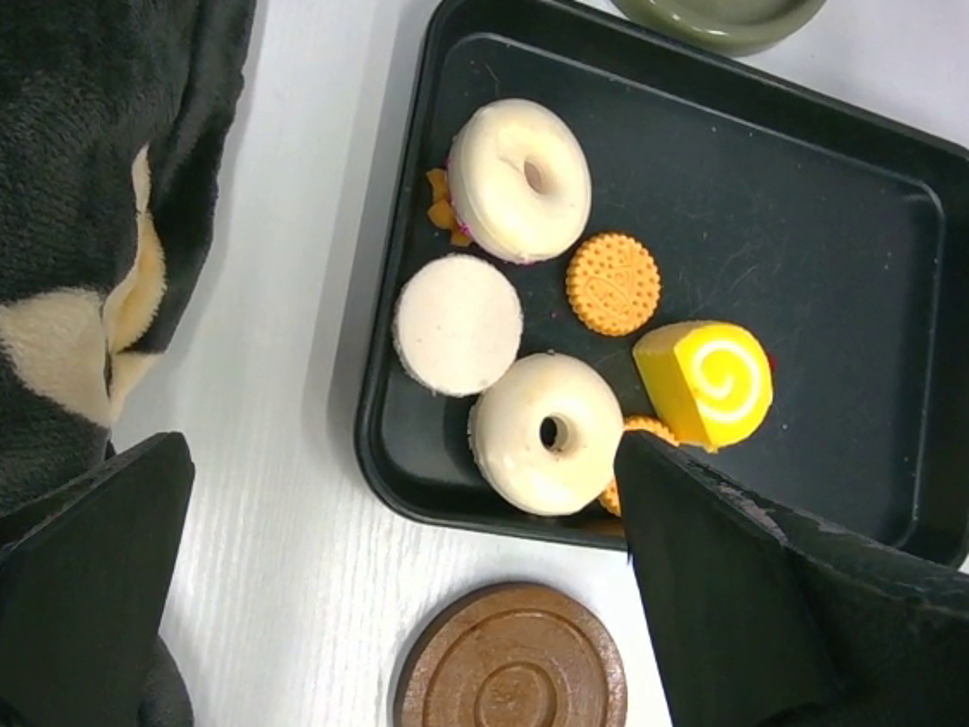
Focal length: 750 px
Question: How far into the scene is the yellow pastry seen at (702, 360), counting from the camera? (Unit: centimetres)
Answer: The camera is 33.5 centimetres from the yellow pastry seen at (702, 360).

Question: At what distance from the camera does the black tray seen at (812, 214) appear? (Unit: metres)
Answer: The black tray seen at (812, 214) sits about 0.402 metres away.

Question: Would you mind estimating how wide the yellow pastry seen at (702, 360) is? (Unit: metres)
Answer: About 0.055 metres across.

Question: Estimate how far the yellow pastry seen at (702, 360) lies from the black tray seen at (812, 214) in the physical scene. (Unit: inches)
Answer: Roughly 5.3 inches in a straight line.

